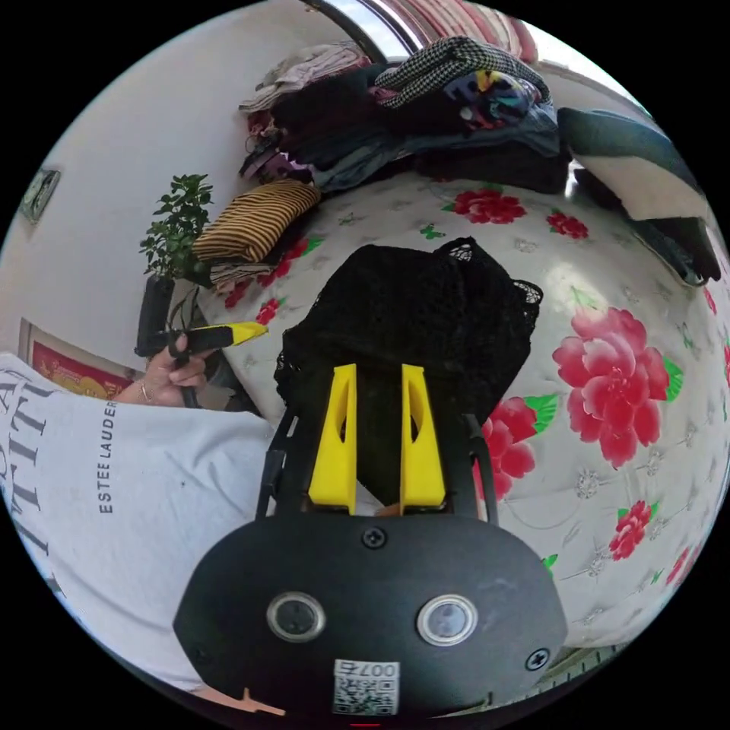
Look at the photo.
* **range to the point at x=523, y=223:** 293mm
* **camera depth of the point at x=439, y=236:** 370mm
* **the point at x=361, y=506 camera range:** 258mm
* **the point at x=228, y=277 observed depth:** 628mm
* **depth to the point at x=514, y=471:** 205mm
